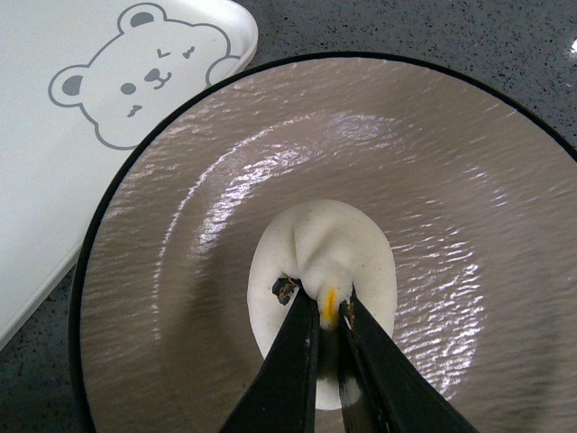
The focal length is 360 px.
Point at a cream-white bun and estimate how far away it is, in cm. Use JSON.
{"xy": [323, 244], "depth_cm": 9.2}
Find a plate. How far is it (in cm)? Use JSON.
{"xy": [465, 180], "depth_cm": 16.4}
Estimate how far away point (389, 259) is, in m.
0.106
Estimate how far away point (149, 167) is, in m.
0.156
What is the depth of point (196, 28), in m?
0.253
